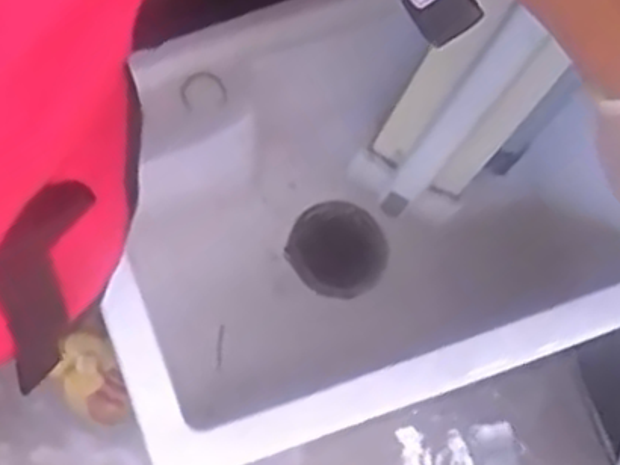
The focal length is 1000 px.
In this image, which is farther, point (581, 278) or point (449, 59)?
point (581, 278)

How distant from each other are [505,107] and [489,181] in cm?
18.6

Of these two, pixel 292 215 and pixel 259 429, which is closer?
pixel 259 429

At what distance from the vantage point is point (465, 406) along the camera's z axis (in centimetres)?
128.6

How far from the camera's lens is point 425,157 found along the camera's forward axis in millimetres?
1033

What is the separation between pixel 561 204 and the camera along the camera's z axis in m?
1.062

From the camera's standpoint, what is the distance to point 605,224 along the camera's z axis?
1.036m

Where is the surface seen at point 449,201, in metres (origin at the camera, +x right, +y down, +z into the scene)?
(0.145, -0.032, 1.073)

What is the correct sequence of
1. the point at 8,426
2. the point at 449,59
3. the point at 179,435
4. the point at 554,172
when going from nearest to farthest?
the point at 179,435, the point at 449,59, the point at 554,172, the point at 8,426

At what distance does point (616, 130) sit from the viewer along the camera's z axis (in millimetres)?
552

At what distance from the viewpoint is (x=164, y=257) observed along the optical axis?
1.045 m

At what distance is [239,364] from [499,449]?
392 millimetres

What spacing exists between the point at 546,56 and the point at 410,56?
0.187 meters

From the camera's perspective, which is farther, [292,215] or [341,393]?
[292,215]

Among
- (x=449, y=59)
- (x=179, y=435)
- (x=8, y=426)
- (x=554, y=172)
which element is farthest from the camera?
(x=8, y=426)

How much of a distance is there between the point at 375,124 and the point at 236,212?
0.172 metres

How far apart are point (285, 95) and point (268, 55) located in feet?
0.151

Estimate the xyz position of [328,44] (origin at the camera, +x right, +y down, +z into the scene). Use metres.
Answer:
(0.018, -0.195, 1.056)

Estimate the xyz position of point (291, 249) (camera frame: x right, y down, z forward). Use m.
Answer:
(-0.021, 0.019, 1.082)

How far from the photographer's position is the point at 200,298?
1.055 meters

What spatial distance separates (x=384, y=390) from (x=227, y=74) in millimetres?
314

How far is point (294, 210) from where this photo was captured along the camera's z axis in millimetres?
1086

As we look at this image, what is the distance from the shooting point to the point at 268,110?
3.500 feet
